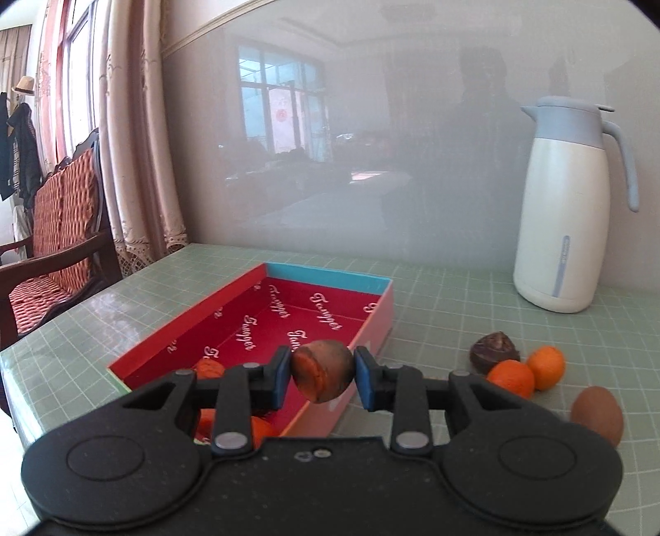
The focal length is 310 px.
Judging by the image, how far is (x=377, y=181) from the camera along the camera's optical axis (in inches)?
18.86

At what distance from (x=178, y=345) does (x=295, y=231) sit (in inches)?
14.57

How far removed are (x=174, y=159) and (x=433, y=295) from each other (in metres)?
0.68

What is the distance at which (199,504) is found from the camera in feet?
0.12

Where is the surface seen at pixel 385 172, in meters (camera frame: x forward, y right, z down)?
(0.468, 0.097, -0.175)

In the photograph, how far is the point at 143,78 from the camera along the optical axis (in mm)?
516

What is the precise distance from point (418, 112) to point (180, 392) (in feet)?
1.55

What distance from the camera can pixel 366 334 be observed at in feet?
0.80

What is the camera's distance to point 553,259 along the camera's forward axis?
284mm

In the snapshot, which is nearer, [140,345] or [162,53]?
[140,345]

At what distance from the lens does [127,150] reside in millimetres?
566

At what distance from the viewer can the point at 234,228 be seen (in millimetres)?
662

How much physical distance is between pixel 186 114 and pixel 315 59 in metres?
0.36

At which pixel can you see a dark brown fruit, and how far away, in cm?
[493,351], 23.4 cm

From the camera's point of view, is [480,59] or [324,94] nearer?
[480,59]

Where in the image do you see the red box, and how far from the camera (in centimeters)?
(288, 317), 36.0 centimeters

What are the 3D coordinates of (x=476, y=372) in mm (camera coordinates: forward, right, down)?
(247, 138, 83)

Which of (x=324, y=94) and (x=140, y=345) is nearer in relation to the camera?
(x=140, y=345)

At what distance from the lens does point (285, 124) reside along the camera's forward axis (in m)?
0.51
